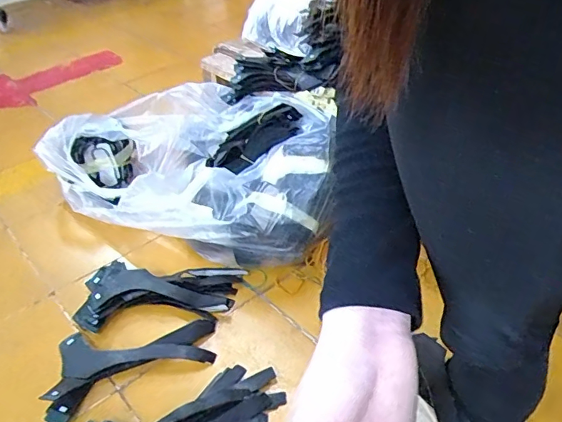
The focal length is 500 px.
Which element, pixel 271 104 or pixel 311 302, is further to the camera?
pixel 271 104

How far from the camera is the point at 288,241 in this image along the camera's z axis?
2.058 ft

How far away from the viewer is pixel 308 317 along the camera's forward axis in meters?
0.608

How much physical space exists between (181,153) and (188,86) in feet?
0.455

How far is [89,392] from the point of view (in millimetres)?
541

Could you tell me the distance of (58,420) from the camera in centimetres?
52.0

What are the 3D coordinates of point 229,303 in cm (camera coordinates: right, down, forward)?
(-6.6, 11.7, 63.4)

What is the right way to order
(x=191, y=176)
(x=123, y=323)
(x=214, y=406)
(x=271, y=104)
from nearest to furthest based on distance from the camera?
(x=214, y=406) → (x=123, y=323) → (x=191, y=176) → (x=271, y=104)

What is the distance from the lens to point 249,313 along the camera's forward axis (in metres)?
0.624

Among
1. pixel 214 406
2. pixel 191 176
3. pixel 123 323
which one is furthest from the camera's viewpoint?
pixel 191 176

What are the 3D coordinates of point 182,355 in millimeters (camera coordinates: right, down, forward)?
(-113, 167, 573)

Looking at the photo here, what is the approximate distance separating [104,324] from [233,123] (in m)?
0.394

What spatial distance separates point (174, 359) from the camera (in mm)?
571

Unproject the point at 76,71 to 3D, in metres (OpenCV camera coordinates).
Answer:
(-0.591, -0.404, 1.437)

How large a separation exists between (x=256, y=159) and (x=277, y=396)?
1.093ft

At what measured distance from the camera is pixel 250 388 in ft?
1.738

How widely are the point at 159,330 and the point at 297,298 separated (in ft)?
0.569

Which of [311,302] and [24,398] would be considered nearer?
[24,398]

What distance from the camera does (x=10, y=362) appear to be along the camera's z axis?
56.9cm

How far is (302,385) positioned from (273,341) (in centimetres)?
29.3

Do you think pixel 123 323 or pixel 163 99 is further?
pixel 163 99

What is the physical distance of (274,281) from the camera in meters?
0.663

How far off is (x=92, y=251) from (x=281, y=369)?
0.361 m
